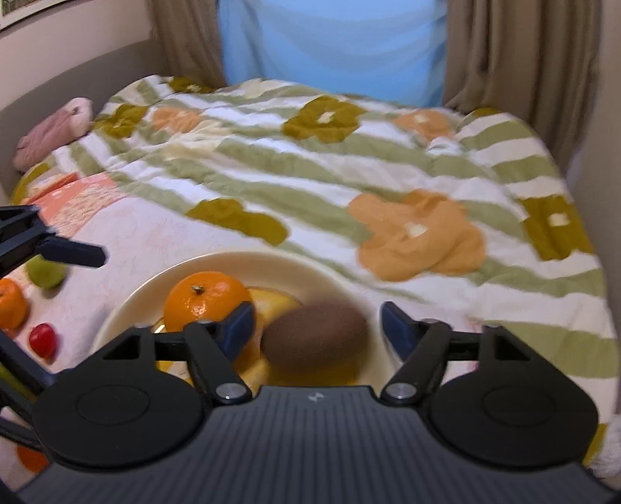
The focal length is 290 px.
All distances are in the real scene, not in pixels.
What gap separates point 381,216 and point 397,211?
0.039 m

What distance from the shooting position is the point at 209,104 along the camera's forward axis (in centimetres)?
106.4

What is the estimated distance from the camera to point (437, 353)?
7.2 cm

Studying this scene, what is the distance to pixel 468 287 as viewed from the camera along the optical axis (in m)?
0.428

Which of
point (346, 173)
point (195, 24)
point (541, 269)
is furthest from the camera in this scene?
point (195, 24)

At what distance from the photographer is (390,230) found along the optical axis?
520 mm

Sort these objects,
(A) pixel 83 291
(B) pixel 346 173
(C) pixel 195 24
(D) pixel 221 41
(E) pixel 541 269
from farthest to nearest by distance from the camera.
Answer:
(D) pixel 221 41
(C) pixel 195 24
(B) pixel 346 173
(E) pixel 541 269
(A) pixel 83 291

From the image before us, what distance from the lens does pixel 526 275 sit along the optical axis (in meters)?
0.414

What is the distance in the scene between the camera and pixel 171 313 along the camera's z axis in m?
0.158

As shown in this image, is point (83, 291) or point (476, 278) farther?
point (476, 278)

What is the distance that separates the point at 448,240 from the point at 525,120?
772mm

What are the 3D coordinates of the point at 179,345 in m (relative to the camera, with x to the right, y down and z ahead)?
(-0.044, 0.034, 0.082)

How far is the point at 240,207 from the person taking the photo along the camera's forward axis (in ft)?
1.950

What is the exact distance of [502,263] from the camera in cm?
44.1

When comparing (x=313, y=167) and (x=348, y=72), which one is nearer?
(x=313, y=167)

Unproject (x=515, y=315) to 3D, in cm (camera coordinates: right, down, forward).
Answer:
(31.2, 11.9, 36.1)

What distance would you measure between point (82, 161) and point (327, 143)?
85.5cm

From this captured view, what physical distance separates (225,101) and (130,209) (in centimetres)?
94.3

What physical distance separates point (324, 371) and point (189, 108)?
1.166 meters

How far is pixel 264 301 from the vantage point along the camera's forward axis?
0.206 meters

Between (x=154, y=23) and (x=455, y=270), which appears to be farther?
(x=154, y=23)

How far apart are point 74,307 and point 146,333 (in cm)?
22.7

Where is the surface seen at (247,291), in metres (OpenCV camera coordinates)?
(-0.042, 0.033, 0.174)
